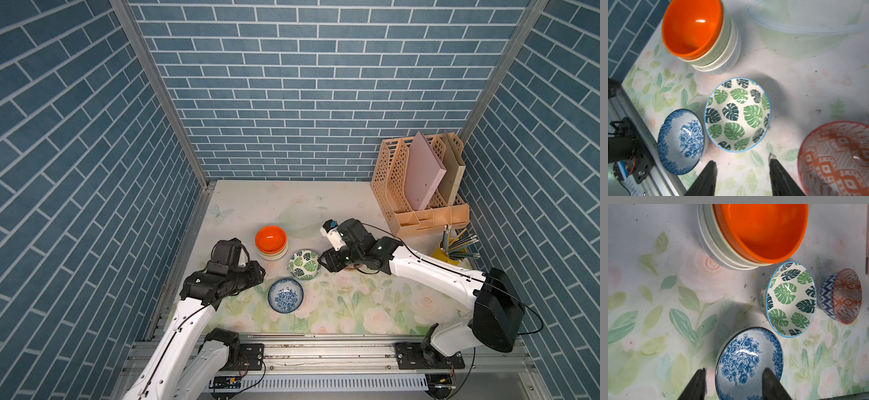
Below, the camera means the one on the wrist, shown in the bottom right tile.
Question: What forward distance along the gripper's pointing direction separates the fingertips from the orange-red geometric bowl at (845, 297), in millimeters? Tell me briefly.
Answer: Approx. 244 mm.

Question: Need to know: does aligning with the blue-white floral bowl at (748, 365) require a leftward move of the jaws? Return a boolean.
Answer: false

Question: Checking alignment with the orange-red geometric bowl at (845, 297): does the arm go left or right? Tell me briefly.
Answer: Hmm, right.

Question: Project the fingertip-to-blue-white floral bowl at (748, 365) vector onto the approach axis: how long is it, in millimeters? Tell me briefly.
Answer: I'd say 102 mm.

